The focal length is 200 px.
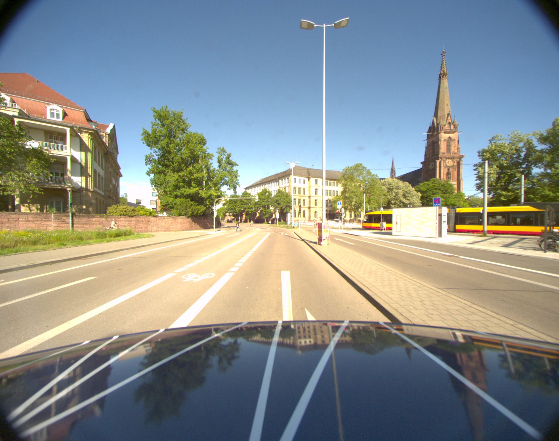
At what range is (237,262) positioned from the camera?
808cm

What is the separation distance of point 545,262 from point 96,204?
161ft

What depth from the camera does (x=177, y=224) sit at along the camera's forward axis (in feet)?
96.2

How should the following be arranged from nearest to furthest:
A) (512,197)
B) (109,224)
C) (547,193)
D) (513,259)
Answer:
1. (513,259)
2. (109,224)
3. (547,193)
4. (512,197)

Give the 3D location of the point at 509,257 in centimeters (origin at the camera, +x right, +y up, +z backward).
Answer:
(1049, -159, -898)

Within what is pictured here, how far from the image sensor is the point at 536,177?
38141mm

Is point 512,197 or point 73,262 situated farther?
point 512,197

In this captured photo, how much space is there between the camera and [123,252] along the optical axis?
11535 mm

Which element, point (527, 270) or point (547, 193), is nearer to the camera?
point (527, 270)

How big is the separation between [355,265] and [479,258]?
22.5ft

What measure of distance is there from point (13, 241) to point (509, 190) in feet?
235

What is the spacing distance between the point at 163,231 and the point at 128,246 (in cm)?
1580

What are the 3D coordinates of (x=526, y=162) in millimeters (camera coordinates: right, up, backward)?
(50661, 12348, -40455)

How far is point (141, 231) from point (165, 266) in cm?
2162

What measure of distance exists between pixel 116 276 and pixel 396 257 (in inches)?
426

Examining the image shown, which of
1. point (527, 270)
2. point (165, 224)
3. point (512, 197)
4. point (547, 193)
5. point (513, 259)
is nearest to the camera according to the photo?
point (527, 270)

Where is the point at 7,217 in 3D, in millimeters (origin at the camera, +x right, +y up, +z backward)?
(-24459, 504, -17559)

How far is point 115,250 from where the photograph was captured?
38.0 feet

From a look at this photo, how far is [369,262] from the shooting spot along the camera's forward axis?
749 cm

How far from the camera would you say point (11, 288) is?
17.7 feet

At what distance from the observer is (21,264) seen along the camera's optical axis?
7.91 metres

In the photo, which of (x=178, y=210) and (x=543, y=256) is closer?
(x=543, y=256)

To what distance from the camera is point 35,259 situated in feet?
28.8
